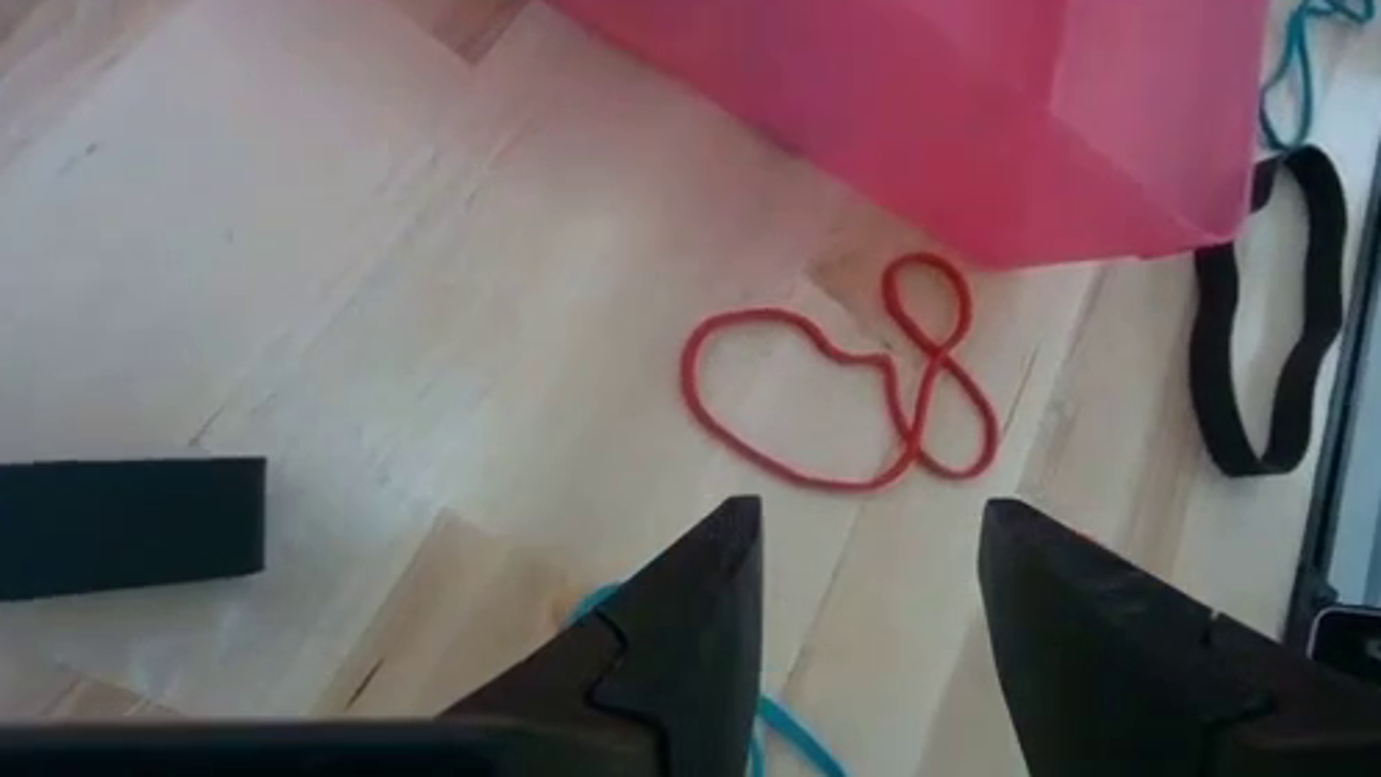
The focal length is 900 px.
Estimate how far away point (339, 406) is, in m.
0.165
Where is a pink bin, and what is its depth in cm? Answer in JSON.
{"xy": [1085, 145], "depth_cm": 18.9}
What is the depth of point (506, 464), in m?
0.180
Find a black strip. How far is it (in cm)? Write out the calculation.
Position in the image: (20, 534)
Opposite edges: (81, 465), (84, 593)
Span in the image = sqrt((84 - 81)^2 + (593 - 465)^2) = 128 px
Actual span: about 1.9 cm
Distance = focal length * actual span / span in the image = 900 * 1.9 / 128 = 13.4 cm
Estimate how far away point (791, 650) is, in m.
0.210
